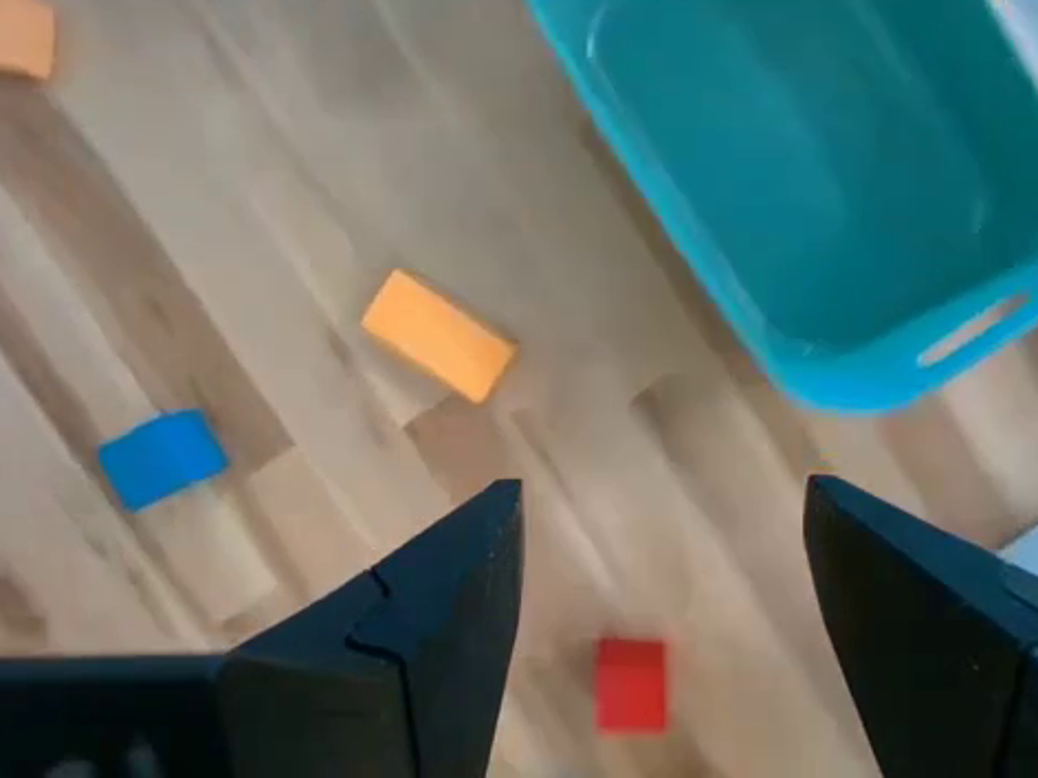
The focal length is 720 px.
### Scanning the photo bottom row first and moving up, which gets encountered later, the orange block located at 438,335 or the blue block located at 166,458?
the orange block

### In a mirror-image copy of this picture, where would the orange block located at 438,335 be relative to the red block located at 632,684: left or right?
right

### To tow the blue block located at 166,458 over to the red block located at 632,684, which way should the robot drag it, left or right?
right

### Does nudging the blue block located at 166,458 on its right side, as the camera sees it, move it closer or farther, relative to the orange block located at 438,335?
farther

